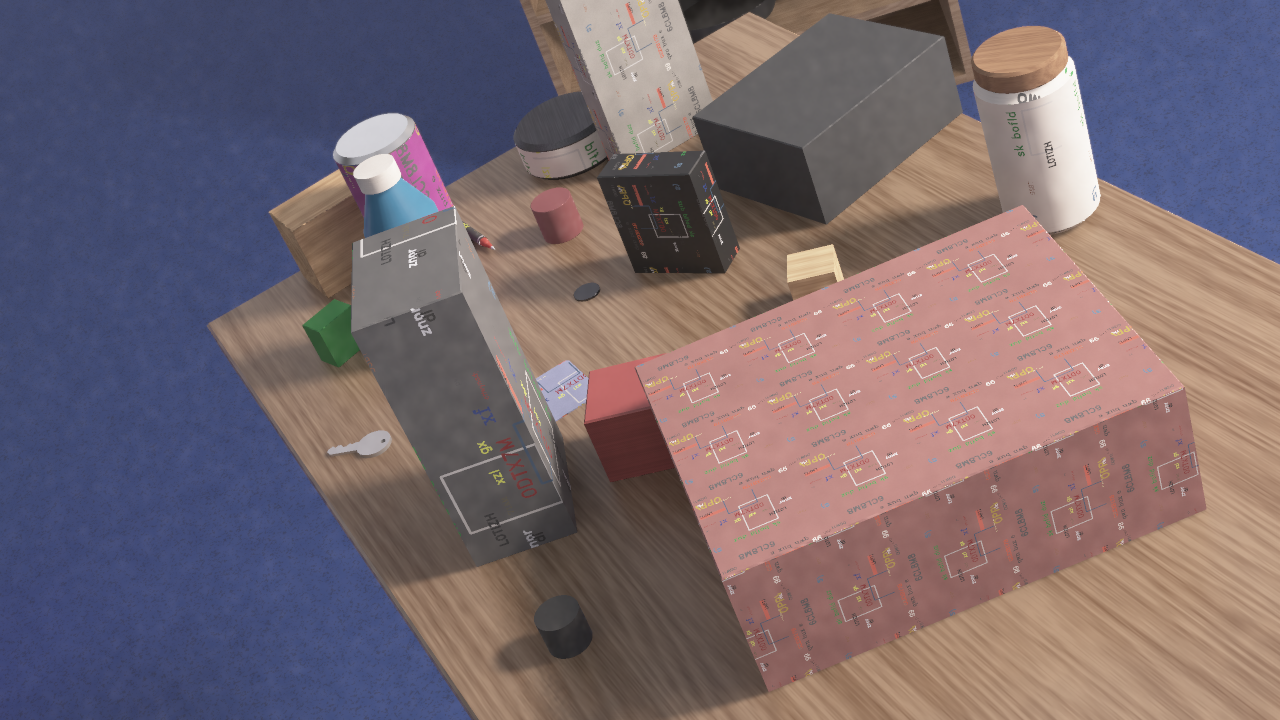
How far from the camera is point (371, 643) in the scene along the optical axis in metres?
2.371

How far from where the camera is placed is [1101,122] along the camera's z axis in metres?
2.781

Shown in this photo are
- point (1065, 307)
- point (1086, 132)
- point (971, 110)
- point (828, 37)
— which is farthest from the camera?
point (971, 110)

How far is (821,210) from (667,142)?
201 mm

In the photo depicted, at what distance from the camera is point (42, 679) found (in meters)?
2.547

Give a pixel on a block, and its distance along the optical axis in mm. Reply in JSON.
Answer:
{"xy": [332, 333], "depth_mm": 1270}

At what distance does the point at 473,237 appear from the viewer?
1.355 m

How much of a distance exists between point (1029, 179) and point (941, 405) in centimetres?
26.0

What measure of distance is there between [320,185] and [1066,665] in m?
0.760

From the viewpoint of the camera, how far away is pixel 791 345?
0.977 meters

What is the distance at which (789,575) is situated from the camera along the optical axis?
85.7 centimetres

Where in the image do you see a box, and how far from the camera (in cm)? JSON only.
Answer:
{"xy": [829, 115], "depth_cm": 120.3}

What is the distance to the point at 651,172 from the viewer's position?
3.877ft

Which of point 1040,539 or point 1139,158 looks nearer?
point 1040,539

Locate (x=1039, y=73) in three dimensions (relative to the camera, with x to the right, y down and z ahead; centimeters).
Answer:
(24.5, -17.5, 105.2)

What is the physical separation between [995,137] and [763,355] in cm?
23.6

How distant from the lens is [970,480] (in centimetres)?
85.1

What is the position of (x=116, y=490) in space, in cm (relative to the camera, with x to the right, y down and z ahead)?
(-87.7, 21.9, 287.9)

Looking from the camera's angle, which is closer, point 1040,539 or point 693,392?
point 1040,539
